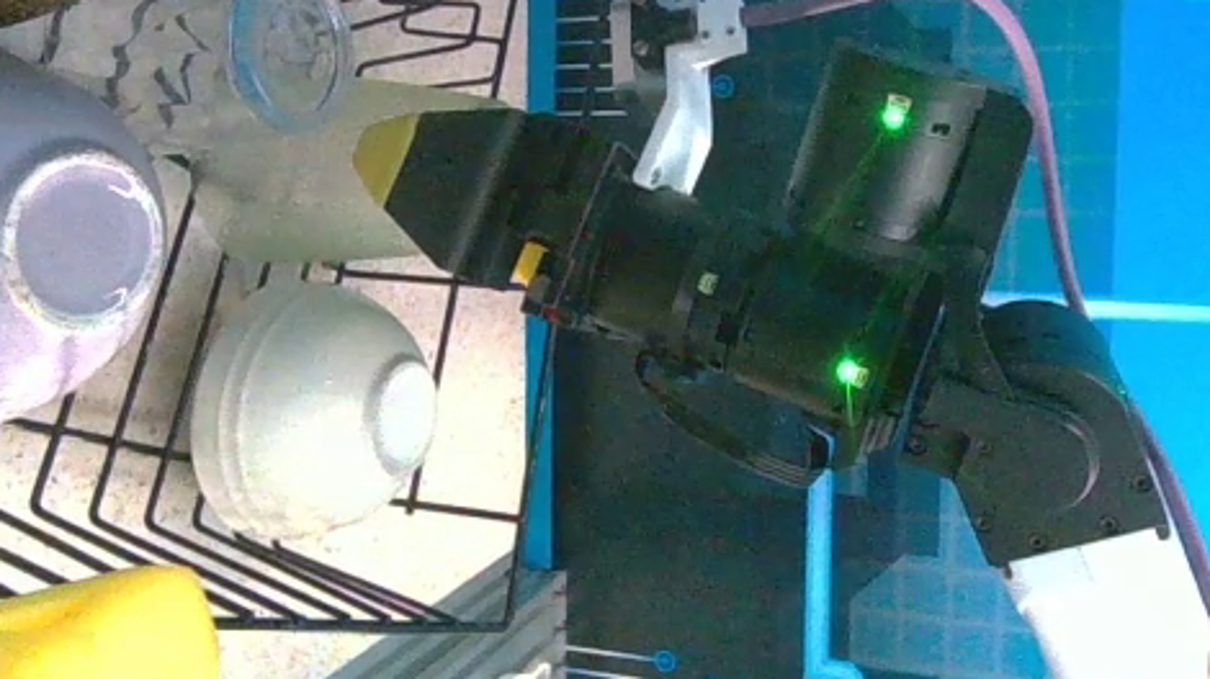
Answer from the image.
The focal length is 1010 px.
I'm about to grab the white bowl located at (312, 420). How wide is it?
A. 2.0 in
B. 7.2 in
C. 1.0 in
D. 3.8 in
D

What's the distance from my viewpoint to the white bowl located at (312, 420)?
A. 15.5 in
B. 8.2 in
A

